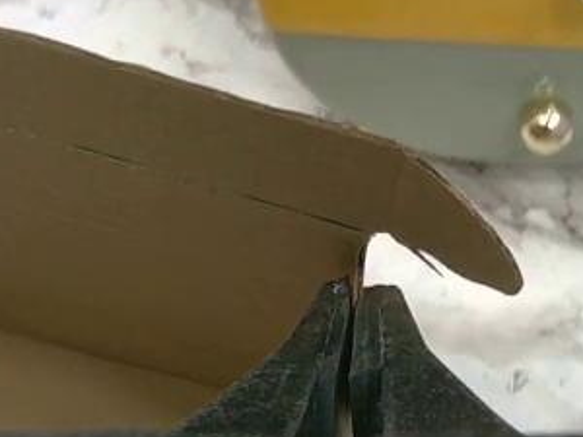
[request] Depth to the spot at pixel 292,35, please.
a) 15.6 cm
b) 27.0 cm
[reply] b
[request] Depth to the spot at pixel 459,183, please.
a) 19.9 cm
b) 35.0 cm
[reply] b
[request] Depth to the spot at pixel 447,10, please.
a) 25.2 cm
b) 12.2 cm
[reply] a
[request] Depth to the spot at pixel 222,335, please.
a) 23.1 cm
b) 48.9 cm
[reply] a
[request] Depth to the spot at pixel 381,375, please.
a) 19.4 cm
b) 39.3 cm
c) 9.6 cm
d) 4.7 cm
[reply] c
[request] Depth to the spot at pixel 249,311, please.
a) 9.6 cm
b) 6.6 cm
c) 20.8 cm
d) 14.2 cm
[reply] c
